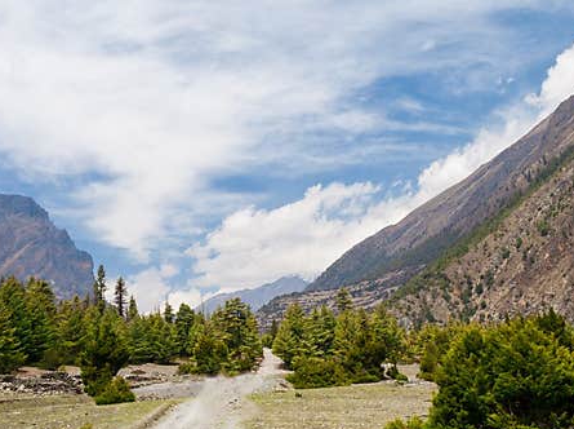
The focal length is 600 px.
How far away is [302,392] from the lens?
46.9 meters

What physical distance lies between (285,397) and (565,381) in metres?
25.9

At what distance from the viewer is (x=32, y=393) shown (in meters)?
48.4

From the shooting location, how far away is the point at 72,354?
73059mm

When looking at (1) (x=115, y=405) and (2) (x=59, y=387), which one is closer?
(1) (x=115, y=405)

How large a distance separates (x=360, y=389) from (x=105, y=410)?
20552 mm

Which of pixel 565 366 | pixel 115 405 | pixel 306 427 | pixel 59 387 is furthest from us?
pixel 59 387

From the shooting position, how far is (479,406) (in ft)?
64.4

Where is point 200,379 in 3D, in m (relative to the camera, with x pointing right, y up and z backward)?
(-8.87, -17.07, -63.92)

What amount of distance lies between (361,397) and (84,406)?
57.5 ft

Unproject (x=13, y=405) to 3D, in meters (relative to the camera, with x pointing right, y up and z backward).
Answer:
(-16.56, -11.54, -37.99)

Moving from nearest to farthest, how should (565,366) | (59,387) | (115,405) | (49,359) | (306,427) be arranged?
(565,366) → (306,427) → (115,405) → (59,387) → (49,359)

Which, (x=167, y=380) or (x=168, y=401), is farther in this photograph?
(x=167, y=380)

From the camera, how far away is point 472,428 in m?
19.6

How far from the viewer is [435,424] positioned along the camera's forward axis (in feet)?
68.3

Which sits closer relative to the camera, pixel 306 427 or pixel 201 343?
pixel 306 427

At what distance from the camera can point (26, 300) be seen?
78604 millimetres

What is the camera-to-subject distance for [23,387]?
51.8 metres

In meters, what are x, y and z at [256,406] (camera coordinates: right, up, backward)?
(-1.72, -11.04, -35.41)

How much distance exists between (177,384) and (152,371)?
18.0 metres

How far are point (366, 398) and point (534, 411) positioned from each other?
863 inches

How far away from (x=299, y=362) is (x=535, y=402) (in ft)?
147

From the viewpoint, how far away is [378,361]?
57.4 meters
